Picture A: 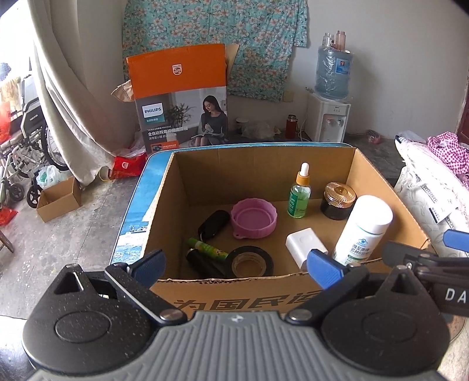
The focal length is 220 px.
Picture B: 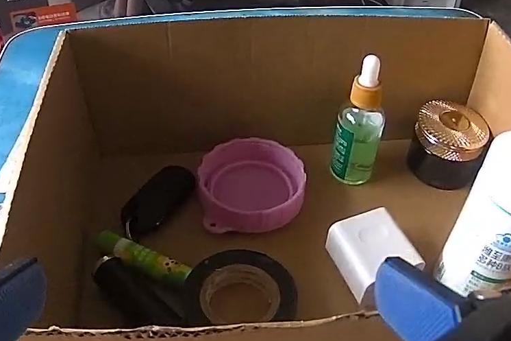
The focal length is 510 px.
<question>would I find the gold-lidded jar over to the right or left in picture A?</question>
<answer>Right.</answer>
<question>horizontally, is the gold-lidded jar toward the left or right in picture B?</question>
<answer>Right.</answer>
